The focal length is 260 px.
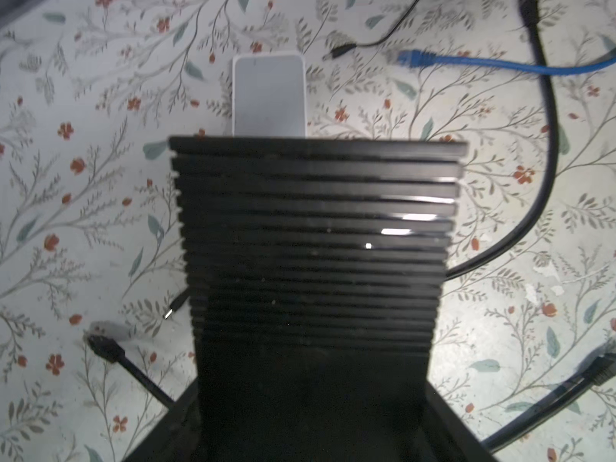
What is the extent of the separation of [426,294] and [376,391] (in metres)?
0.029

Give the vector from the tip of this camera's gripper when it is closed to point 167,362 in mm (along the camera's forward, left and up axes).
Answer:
(139, 126, -60)

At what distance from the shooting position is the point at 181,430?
0.064 meters

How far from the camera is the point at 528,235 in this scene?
238 millimetres

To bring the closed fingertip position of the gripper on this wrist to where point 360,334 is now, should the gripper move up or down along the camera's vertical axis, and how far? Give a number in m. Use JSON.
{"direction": "up", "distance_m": 0.026}

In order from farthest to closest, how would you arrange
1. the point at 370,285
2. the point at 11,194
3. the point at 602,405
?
the point at 11,194
the point at 602,405
the point at 370,285

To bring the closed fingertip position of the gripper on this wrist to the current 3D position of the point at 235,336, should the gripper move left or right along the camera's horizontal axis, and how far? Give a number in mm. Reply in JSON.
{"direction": "left", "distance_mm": 18}

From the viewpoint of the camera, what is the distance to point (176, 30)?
280mm

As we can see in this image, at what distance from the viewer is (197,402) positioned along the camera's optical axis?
0.243ft

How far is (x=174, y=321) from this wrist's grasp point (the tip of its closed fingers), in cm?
19.0

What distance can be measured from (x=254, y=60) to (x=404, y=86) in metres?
0.151

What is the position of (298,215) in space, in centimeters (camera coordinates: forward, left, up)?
(6.1, 0.2, 0.3)

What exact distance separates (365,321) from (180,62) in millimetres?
319

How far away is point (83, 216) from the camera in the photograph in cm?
25.4

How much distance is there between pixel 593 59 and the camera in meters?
0.261

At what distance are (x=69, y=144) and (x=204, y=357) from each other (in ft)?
1.022

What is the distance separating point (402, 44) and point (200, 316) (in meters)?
0.312

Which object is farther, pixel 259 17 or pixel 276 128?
pixel 259 17

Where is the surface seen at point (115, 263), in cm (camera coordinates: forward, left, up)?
(24.6, 18.4, -2.9)

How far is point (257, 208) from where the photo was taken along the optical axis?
0.061m

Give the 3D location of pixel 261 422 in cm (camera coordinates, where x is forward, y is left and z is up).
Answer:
(7.4, 1.3, -5.1)

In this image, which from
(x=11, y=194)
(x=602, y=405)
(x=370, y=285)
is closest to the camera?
(x=370, y=285)

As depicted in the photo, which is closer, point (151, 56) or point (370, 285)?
point (370, 285)

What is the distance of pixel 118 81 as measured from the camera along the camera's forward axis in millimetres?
274

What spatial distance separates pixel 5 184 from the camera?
0.261m

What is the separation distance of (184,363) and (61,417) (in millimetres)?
117

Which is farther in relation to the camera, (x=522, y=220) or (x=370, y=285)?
(x=522, y=220)
